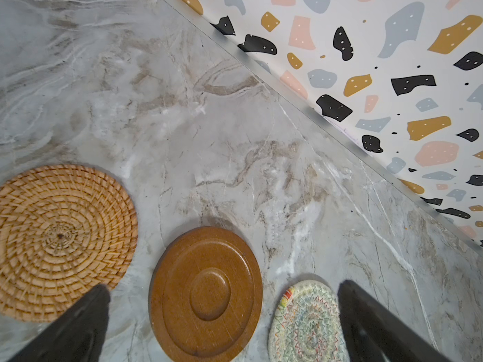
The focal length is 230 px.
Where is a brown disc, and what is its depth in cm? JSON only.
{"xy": [206, 287], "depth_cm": 21.5}
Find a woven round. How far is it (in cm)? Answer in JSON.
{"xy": [52, 241], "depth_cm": 17.3}
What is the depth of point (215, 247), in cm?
22.2
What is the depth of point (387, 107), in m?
0.335
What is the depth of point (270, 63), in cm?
34.2
